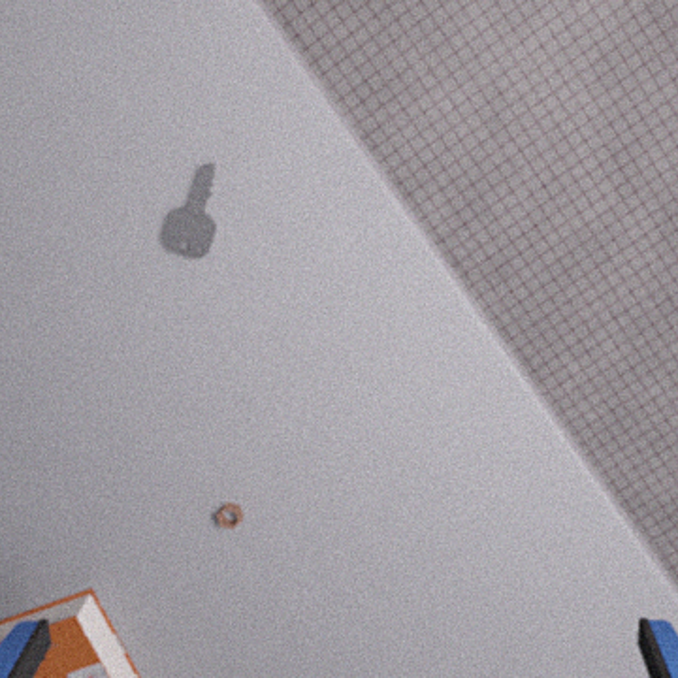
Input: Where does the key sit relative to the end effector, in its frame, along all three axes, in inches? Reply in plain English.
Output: The three-part move needed to put the fingertips on the key is 2.8 inches left, 0.6 inches up and 9.3 inches forward.
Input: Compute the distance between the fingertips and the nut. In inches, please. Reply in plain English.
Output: The gap between the jaw tips and the nut is about 10.4 inches.
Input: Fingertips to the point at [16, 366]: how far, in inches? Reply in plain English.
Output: The distance separating the point at [16, 366] from the fingertips is 11.1 inches.
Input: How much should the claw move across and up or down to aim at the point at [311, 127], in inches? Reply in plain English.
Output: The in-plane displacement between the gripper axis and the point at [311, 127] amounts to 1.0 inches left and 1.9 inches up.
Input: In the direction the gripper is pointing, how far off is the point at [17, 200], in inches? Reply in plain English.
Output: In the pointing direction, the distance still to close between the jaws and the point at [17, 200] is 9.4 inches.
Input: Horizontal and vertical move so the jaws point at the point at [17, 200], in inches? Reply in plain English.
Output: The horizontal and vertical correction to target the point at [17, 200] is 5.5 inches left and 0.8 inches up.
